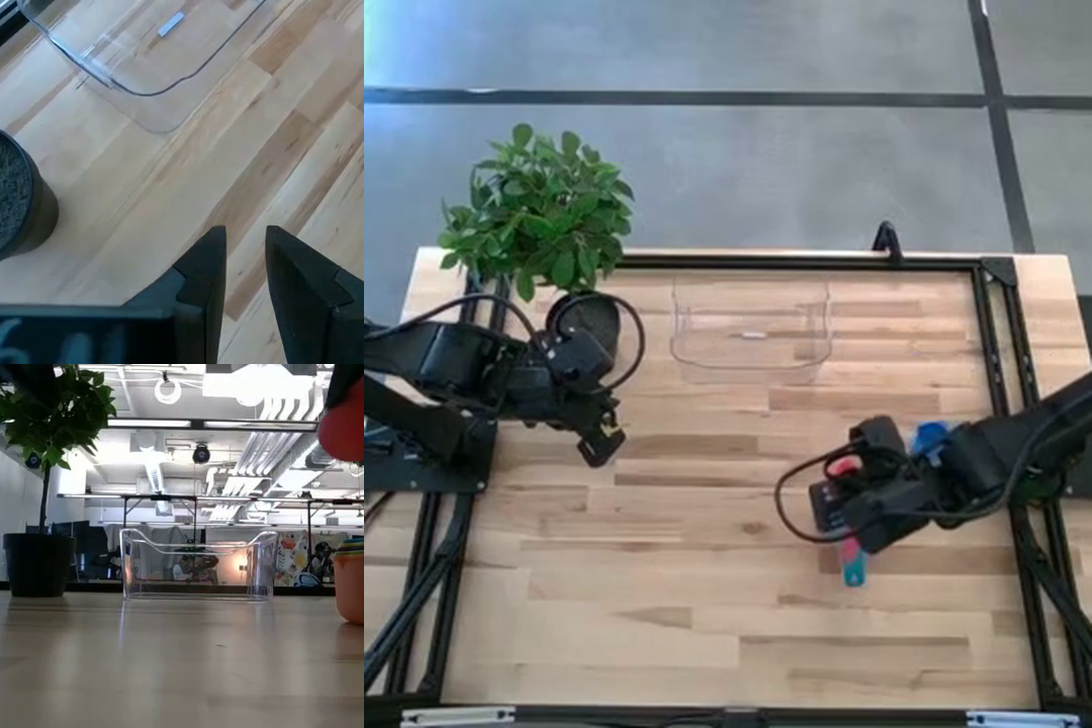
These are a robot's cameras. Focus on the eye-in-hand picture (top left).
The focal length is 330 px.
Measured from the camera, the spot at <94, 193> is 36.3 centimeters away.
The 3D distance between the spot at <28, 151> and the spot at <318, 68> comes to 35.3 centimeters.
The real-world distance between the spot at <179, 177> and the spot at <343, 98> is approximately 22.0 centimeters.
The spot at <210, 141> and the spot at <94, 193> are 13.9 centimeters apart.
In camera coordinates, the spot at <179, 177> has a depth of 36.3 centimeters.
